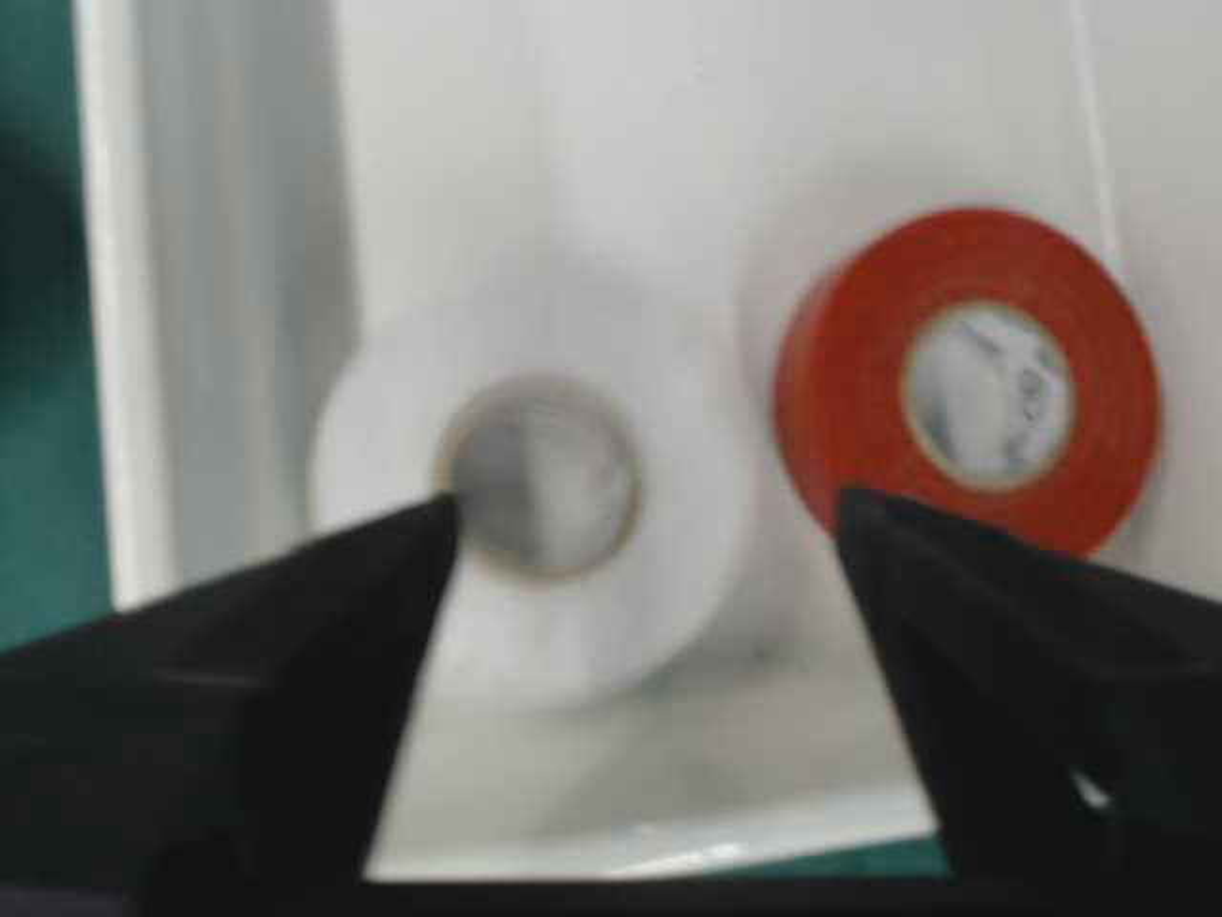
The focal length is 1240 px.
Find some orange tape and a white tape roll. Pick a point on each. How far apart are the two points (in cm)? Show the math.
Orange tape: pixel (842, 428), depth ~ 23.3 cm
White tape roll: pixel (583, 635), depth ~ 23.9 cm
Difference in the image plane ~ 6.3 cm
Depth difference = 23.9 - 23.3 = 0.6 cm
Straight-line distance = sqrt(difference in the image plane**2 + depth difference**2) = sqrt(6.3**2 + 0.6**2) = 6.3 cm
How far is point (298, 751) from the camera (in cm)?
10.0
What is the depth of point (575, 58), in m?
0.251
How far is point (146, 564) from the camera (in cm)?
18.6
